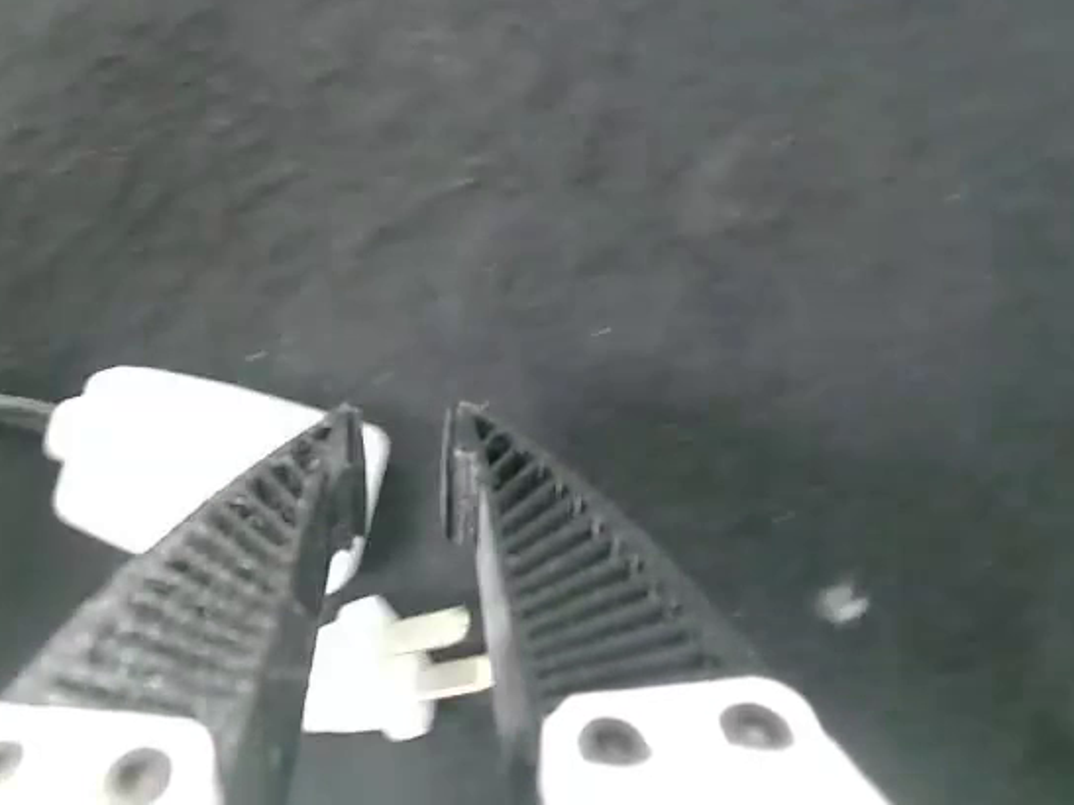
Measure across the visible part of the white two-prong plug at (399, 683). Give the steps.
True size ~ 2.1 cm
Edges: (393, 741), (406, 620)
Size in pixels = sqrt((406 - 393)**2 + (741 - 620)**2) = 122 px
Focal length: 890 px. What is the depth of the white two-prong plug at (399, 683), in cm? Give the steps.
Distance = focal length * true size / size in pixels = 890 * 2.1 / 122 = 15.3 cm
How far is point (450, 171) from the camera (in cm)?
16.5
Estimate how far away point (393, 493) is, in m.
0.161
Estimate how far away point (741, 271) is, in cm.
15.9
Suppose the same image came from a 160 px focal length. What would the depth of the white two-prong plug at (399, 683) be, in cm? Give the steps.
Distance = focal length * true size / size in pixels = 160 * 2.1 / 122 = 2.8 cm
